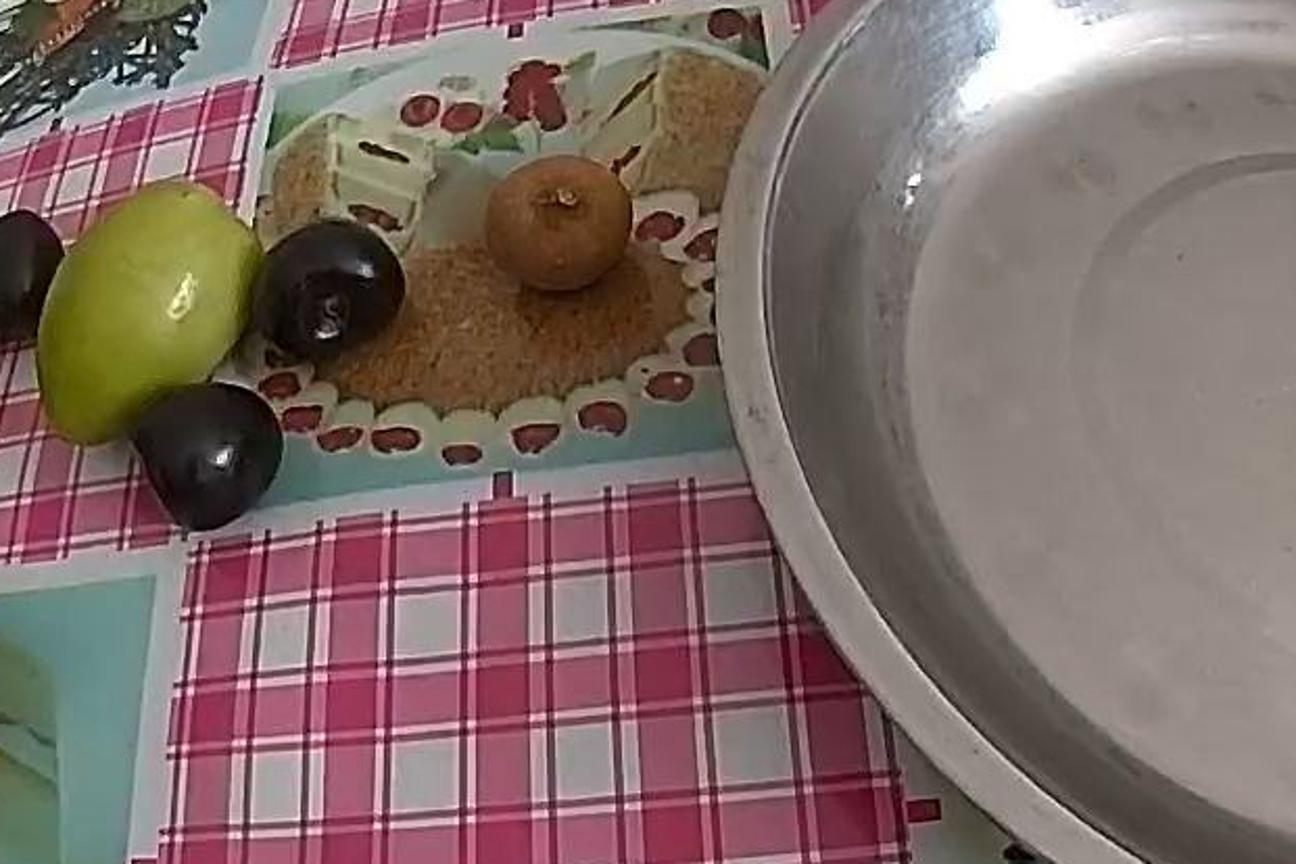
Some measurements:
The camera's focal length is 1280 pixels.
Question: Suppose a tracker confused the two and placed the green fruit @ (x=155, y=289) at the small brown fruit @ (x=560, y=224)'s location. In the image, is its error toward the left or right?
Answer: Right

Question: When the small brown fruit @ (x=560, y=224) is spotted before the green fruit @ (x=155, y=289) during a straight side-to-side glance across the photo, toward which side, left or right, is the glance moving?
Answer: Left

